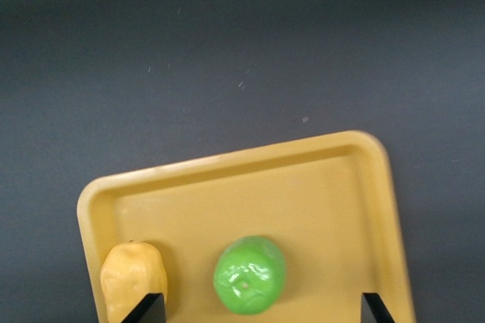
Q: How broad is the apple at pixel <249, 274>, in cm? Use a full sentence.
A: The real width of the apple at pixel <249, 274> is roughly 6.8 centimeters.
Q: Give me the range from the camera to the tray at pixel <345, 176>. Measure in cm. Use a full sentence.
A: From where the picture was taken, the tray at pixel <345, 176> is about 36.5 centimeters away.
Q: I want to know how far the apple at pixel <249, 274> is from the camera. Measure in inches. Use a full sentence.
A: From where the picture was taken, the apple at pixel <249, 274> is about 11.8 inches away.
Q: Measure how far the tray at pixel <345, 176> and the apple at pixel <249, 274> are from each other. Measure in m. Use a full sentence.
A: Taking depth into account, the tray at pixel <345, 176> and the apple at pixel <249, 274> are 0.149 meters apart.
